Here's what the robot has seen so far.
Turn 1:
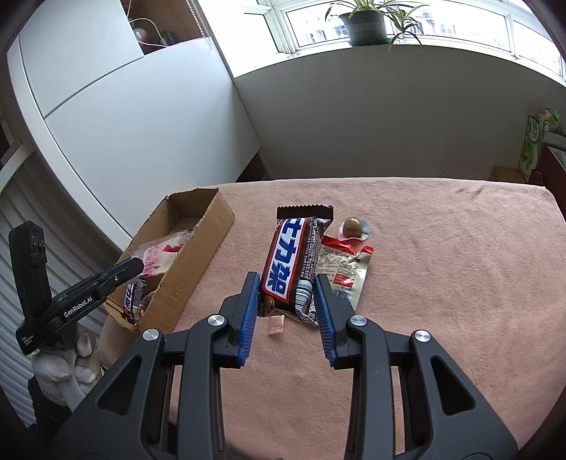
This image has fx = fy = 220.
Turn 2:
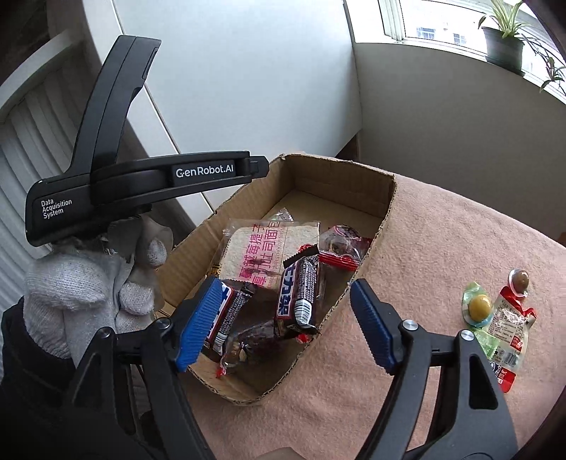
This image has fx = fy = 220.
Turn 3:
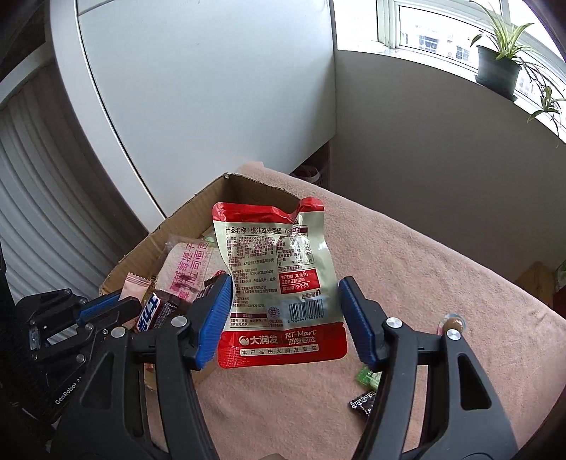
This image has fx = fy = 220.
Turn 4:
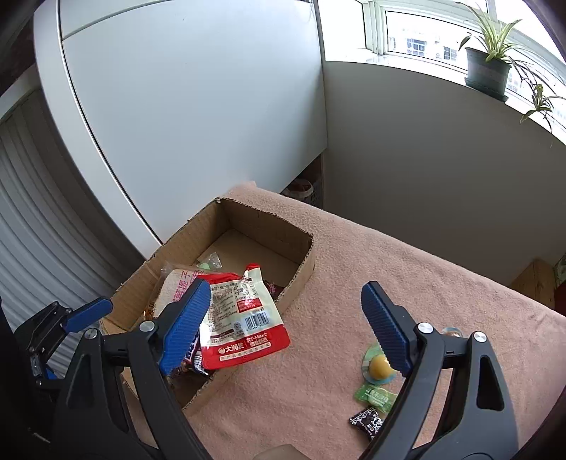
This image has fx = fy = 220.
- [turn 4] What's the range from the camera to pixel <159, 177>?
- Roughly 0.295 meters.
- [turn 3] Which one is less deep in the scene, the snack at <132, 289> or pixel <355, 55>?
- The snack at <132, 289>.
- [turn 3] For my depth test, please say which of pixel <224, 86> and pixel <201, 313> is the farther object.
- Pixel <224, 86>.
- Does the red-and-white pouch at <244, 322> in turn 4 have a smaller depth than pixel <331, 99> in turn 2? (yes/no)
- Yes.
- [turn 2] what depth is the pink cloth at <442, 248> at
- Roughly 0.203 meters.
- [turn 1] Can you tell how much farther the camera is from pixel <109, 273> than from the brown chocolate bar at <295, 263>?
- Roughly 0.068 meters.
